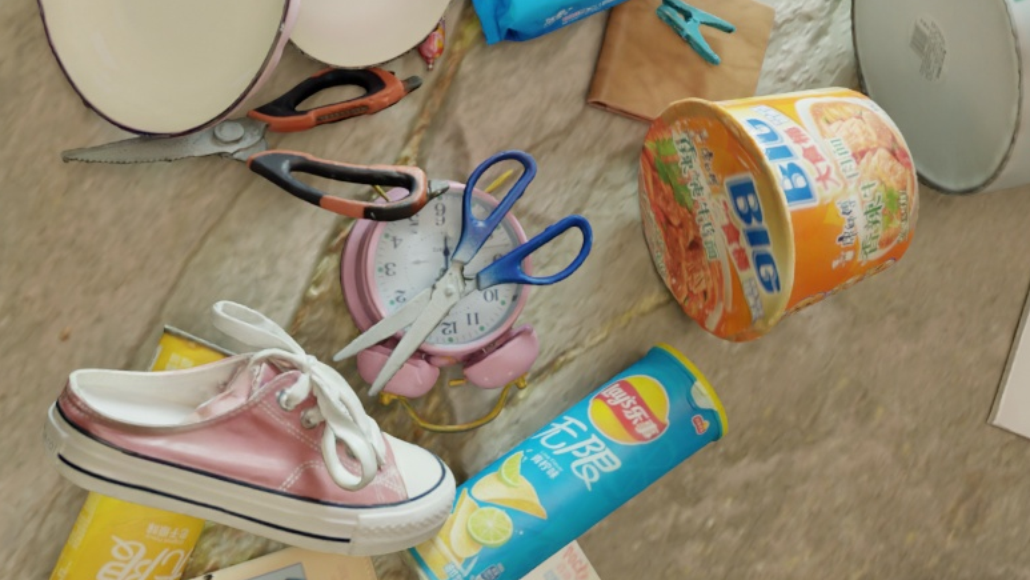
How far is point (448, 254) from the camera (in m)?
0.704
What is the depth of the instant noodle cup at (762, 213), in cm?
75.0
